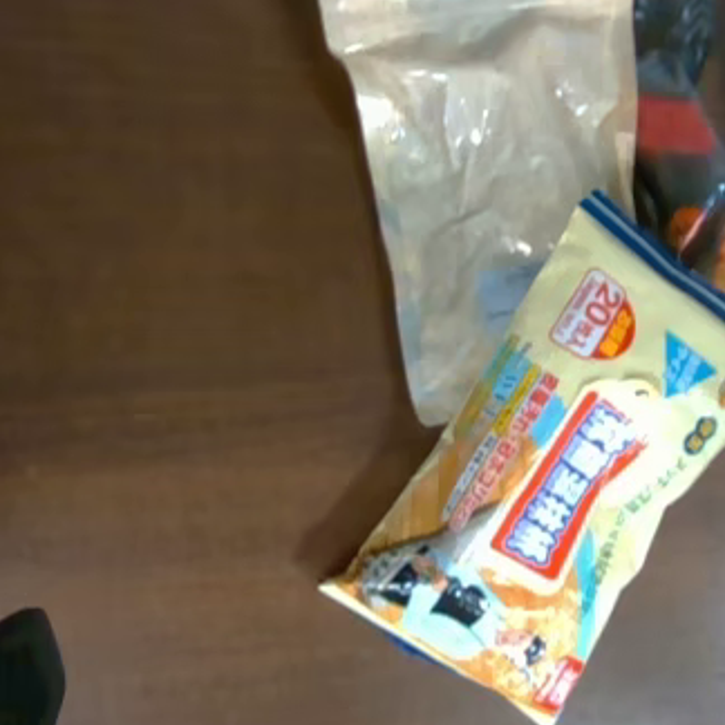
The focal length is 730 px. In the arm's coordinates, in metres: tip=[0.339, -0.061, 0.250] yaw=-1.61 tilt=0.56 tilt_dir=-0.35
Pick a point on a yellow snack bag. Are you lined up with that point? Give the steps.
Yellow snack bag: at (636, 368)
Where the gripper would land: (318, 497)
Gap right in the image ≈ 0.139 m
Gap up in the image ≈ 0.060 m
Image right, in the arm's axes = (cos(yaw), sin(yaw)) = (cos(-1.61), sin(-1.61)) = (-0.039, -0.999)
Image up, in the arm's axes = (-sin(yaw), cos(yaw)) = (0.999, -0.039)
Move = gap right × image right + gap up × image up = 0.139 × (-0.039, -0.999) + 0.060 × (0.999, -0.039) = (0.055, -0.141) m
New position = tip + move = (0.339, -0.061) + (0.055, -0.141) = (0.394, -0.202) m
Length of the move = √(0.055² + (-0.141)²) = 0.151 m
Lined up (within 0.02 m)? 0.151 ≥ 0.02, so no
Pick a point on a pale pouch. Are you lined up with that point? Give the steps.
Pale pouch: at (488, 63)
Where the gripper would land: (318, 497)
Gap right in the image ≈ 0.075 m
Gap up in the image ≈ 0.207 m
Image right, in the arm's axes = (cos(yaw), sin(yaw)) = (cos(-1.61), sin(-1.61)) = (-0.039, -0.999)
Image up, in the arm's axes = (-sin(yaw), cos(yaw)) = (0.999, -0.039)
Move = gap right × image right + gap up × image up = 0.075 × (-0.039, -0.999) + 0.207 × (0.999, -0.039) = (0.204, -0.083) m
New position = tip + move = (0.339, -0.061) + (0.204, -0.083) = (0.543, -0.144) m
Length of the move = √(0.204² + (-0.083)²) = 0.220 m
Lined up (within 0.02 m)? 0.220 ≥ 0.02, so no
